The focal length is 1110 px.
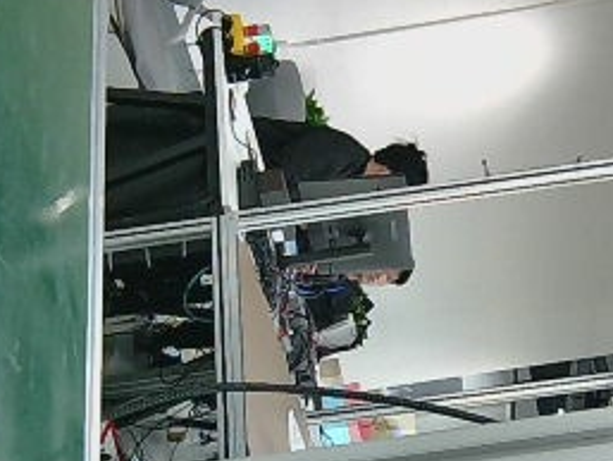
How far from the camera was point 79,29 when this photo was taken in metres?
0.494

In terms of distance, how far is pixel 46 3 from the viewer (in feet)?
1.456

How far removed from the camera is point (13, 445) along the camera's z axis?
1.054ft

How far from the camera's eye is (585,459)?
1.673 ft

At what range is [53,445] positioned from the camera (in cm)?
35.8

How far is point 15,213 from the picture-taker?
0.360 meters

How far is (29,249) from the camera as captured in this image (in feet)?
1.205
